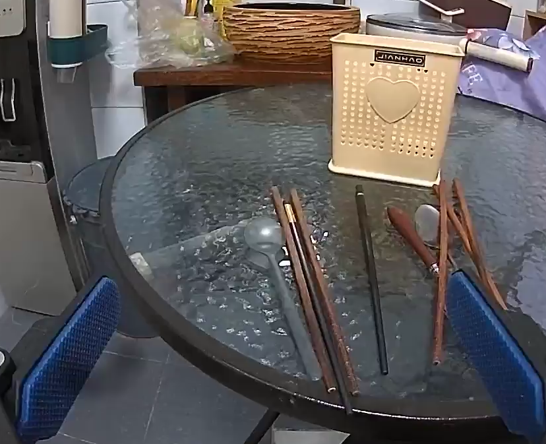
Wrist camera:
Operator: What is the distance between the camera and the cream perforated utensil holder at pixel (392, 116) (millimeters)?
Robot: 412 millimeters.
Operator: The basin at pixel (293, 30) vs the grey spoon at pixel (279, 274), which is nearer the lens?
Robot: The grey spoon.
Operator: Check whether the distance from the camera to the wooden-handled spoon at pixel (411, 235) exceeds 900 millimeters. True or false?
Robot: False.
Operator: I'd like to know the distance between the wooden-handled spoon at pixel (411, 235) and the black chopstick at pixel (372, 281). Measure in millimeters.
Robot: 67 millimeters.
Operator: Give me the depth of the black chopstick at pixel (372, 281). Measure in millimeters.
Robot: 312 millimeters.
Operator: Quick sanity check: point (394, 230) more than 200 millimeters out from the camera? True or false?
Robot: True.
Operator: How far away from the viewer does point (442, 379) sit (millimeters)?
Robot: 231 millimeters.
